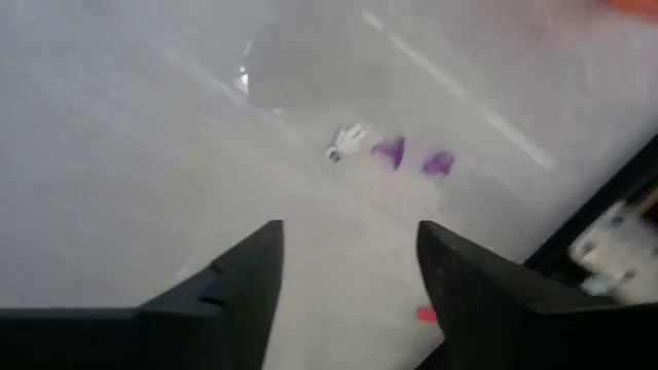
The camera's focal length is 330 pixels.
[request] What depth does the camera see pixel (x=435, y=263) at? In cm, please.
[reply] The depth is 9.3 cm.
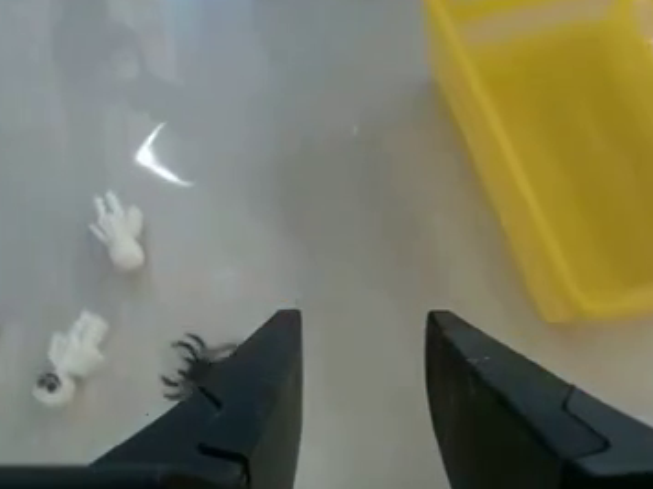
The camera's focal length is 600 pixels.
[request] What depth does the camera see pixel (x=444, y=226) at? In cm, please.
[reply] The depth is 23.5 cm.
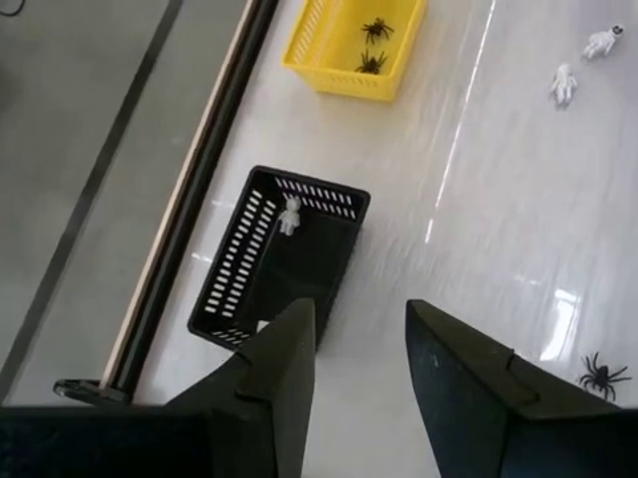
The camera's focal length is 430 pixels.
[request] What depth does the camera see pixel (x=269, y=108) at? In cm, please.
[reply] The depth is 46.5 cm.
